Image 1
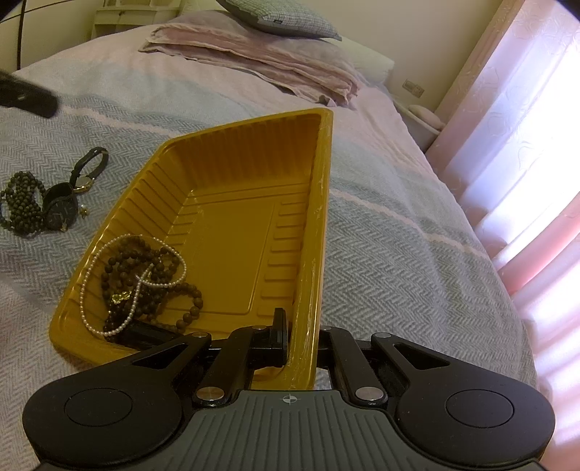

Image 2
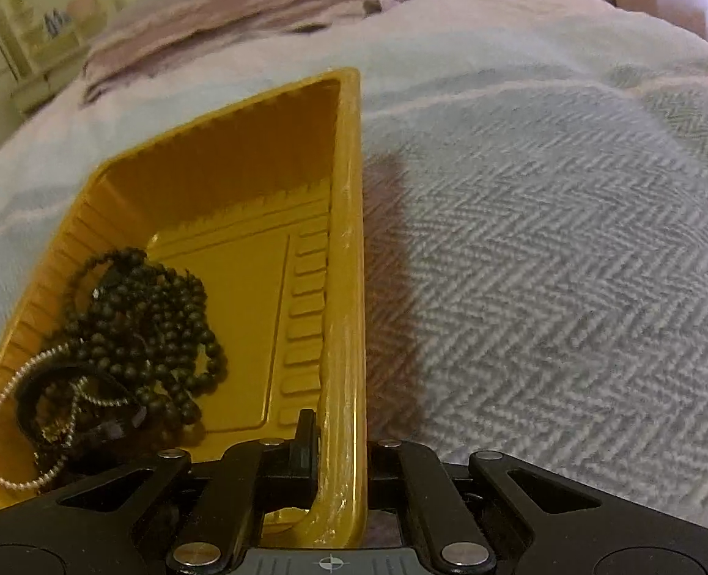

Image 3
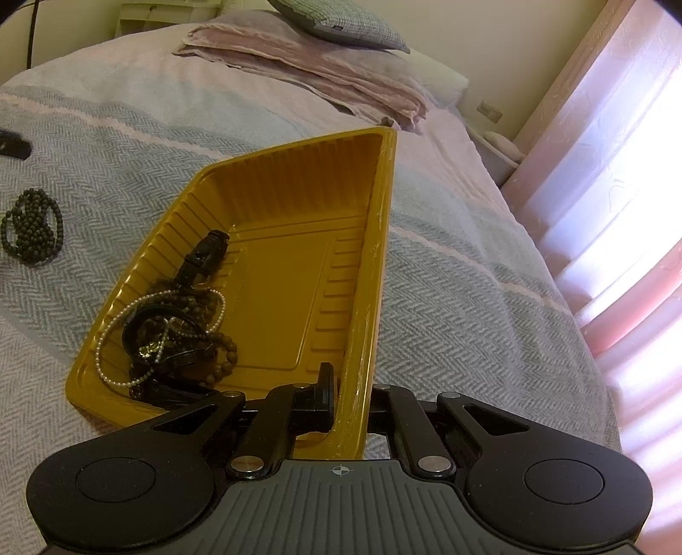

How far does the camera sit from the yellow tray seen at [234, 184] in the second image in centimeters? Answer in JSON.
{"result_cm": 27.6}

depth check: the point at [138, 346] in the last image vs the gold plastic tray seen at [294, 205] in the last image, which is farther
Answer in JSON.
{"result": "gold plastic tray seen at [294, 205] in the last image"}

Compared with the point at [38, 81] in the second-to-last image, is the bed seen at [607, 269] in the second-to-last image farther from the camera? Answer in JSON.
{"result": false}

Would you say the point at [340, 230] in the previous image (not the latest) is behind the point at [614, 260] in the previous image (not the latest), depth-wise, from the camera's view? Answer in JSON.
{"result": false}

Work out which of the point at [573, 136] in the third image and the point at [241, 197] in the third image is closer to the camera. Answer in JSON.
{"result": "point at [241, 197] in the third image"}

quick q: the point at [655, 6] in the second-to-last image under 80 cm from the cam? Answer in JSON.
{"result": false}

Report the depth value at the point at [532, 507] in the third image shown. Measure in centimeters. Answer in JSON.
{"result_cm": 3.7}

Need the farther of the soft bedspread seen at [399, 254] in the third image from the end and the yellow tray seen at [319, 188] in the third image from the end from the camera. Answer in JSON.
{"result": "soft bedspread"}

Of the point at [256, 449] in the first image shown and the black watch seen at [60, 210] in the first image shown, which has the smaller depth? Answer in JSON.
{"result": "point at [256, 449] in the first image shown"}

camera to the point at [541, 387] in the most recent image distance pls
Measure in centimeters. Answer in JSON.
{"result_cm": 34.1}

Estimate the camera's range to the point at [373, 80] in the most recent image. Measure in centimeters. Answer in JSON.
{"result_cm": 72.7}

